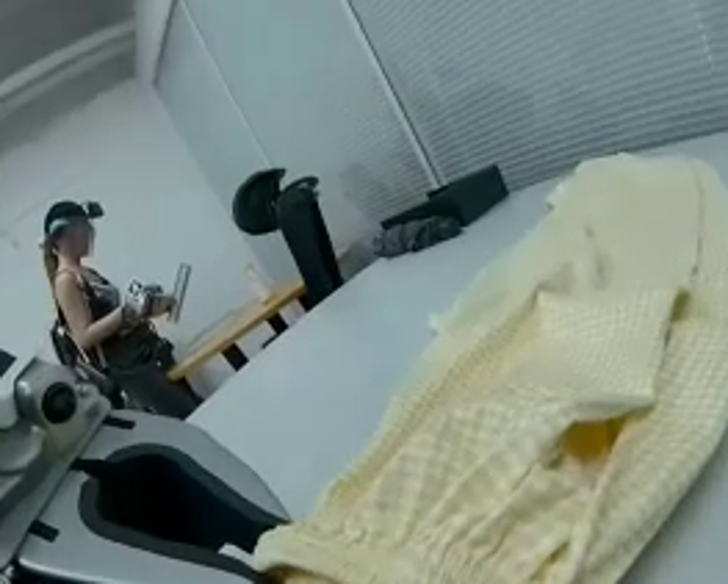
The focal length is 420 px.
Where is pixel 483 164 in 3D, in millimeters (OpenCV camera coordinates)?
(338, -396, 1248)

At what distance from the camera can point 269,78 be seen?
1922 mm

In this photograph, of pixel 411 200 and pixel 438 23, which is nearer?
pixel 438 23

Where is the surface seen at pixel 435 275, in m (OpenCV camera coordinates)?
(0.109, -0.027, 0.658)

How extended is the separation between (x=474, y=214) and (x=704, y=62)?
58.2 centimetres

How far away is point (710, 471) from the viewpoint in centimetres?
11.1

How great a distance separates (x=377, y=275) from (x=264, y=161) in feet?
5.640

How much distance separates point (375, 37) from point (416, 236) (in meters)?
0.809

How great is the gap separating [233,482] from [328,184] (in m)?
1.908

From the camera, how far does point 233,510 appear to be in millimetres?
182

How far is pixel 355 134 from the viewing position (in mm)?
1660

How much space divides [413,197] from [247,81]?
1.121 metres

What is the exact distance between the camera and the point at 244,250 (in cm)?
336.4

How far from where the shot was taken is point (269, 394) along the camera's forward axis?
60.8cm

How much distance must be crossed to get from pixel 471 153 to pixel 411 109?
26.3cm

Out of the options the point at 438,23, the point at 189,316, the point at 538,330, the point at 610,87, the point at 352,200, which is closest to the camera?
the point at 538,330

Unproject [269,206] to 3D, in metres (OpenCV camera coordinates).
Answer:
(-0.274, -0.246, 1.295)

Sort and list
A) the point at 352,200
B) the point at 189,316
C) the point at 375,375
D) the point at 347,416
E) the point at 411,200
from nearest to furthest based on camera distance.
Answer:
1. the point at 347,416
2. the point at 375,375
3. the point at 411,200
4. the point at 352,200
5. the point at 189,316

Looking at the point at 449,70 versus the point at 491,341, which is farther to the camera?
the point at 449,70

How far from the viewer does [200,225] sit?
3.270 metres

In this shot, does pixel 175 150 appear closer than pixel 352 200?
No

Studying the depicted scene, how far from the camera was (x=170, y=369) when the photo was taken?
1874mm

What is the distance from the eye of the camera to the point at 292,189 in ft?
4.113
